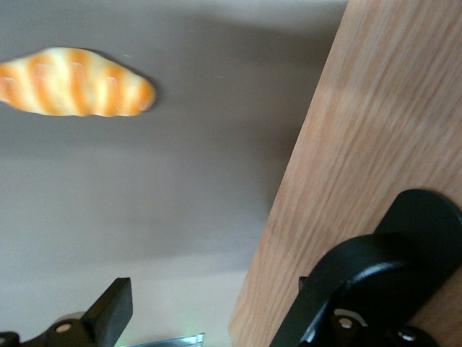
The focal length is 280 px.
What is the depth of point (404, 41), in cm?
11.2
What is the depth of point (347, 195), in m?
0.14
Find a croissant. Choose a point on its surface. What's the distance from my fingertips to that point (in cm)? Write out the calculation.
Where the fingertips would meet: pixel (212, 267), depth ≈ 16.3 cm
Croissant: pixel (55, 81), depth ≈ 24.4 cm
Forward = object depth - fingertip depth = 24.4 - 16.3 = 8.1 cm
Right of the fingertips ≈ -14.4 cm
Down from the fingertips ≈ -13.7 cm
Distance = √(forward² + right² + down²) = √(8.1² + (-14.4)² + (-13.7)²) = 21.5 cm
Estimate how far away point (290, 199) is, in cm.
18.6
